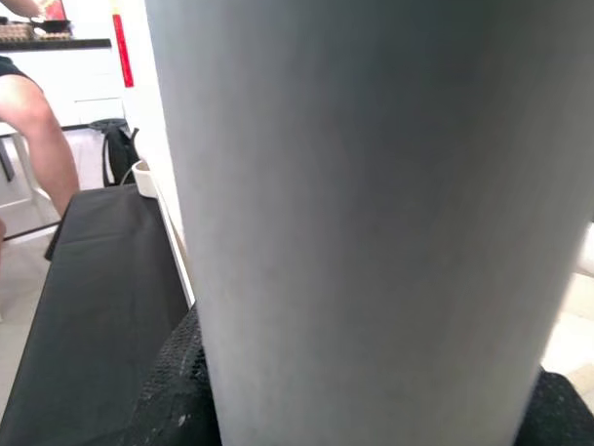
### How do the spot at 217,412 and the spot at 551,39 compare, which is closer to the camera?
The spot at 551,39

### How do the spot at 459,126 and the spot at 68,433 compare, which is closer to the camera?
The spot at 459,126

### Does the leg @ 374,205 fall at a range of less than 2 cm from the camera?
No

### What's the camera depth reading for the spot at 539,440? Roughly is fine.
Around 6 cm

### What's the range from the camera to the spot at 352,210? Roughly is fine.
Around 5 cm

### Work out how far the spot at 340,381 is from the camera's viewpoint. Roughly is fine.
Around 6 cm

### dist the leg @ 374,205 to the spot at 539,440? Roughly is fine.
Around 5 cm

